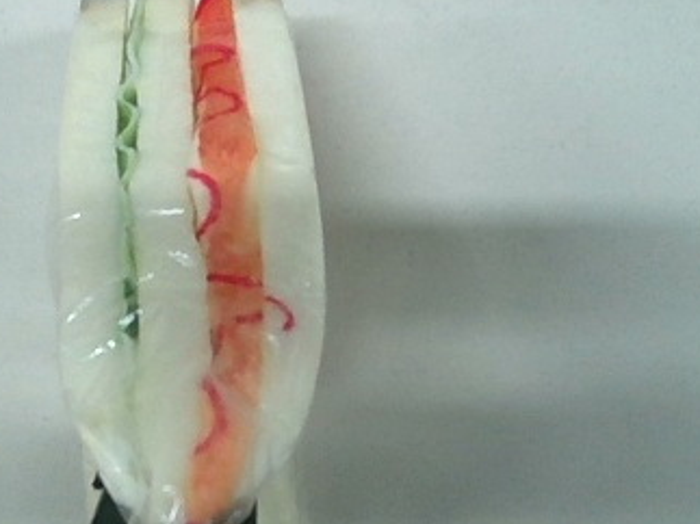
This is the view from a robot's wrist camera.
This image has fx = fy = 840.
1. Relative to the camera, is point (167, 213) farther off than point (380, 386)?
Nope
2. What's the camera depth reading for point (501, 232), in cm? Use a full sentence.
The distance between the lens and point (501, 232) is 25.0 cm.
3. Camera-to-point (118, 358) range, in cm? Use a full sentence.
The camera sees point (118, 358) at a depth of 14.3 cm.
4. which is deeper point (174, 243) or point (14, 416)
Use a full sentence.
Measured from the camera, the farther of point (174, 243) and point (14, 416) is point (14, 416).
